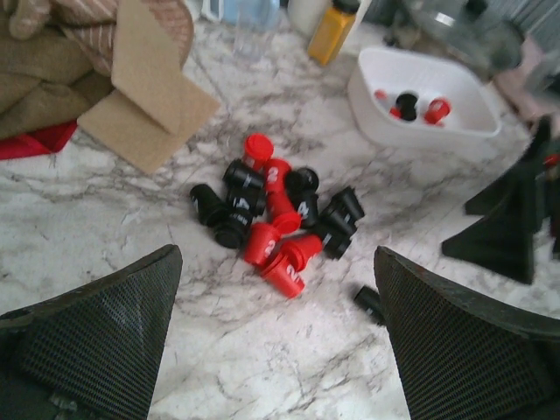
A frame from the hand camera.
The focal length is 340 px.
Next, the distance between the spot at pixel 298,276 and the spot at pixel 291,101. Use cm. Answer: roughly 28 centimetres
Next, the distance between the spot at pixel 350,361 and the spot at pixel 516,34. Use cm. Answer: roughly 73 centimetres
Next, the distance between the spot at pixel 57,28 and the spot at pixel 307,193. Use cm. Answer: roughly 36 centimetres
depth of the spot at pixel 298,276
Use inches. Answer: roughly 14 inches
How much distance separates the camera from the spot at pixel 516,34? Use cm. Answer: roughly 68 centimetres
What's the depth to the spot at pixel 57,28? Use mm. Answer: roughly 404 millimetres
